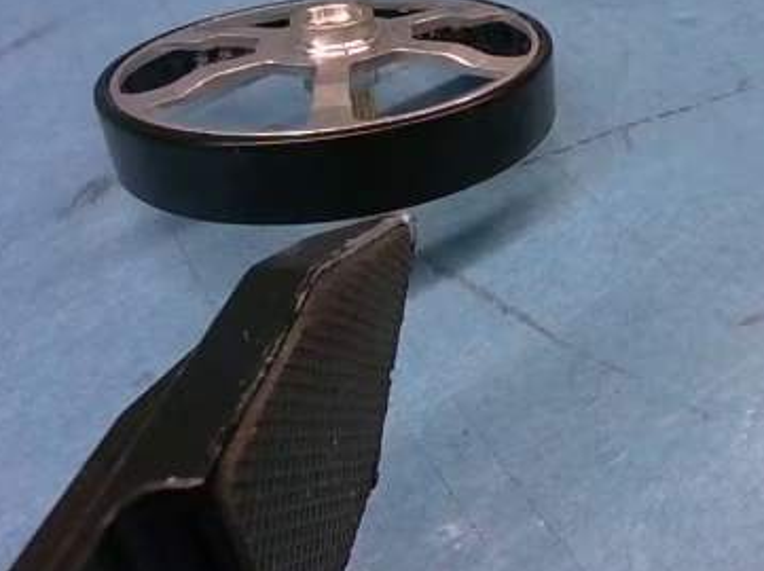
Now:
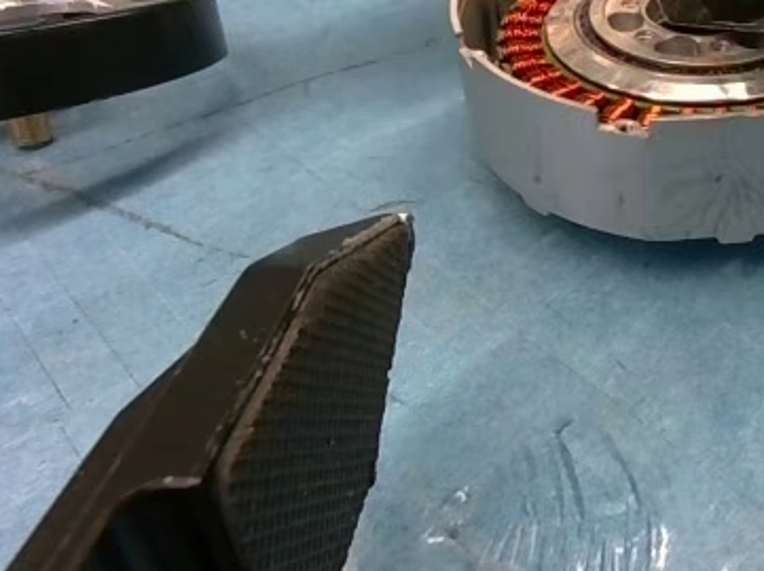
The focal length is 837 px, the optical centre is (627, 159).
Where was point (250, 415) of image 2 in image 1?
on the gripper
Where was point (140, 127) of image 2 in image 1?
hidden
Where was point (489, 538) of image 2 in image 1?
out of view
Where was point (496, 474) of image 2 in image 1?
out of view
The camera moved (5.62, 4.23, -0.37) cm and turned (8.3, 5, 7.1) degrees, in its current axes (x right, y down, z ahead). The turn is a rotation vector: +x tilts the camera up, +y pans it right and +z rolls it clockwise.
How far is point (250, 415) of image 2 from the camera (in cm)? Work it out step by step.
In image 1: it moves with the camera, so can't triangulate
Depth by eye ~ 6.3 cm
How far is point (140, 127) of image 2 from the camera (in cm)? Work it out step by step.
In image 1: hidden, so can't triangulate
Depth by eye ~ 20.3 cm
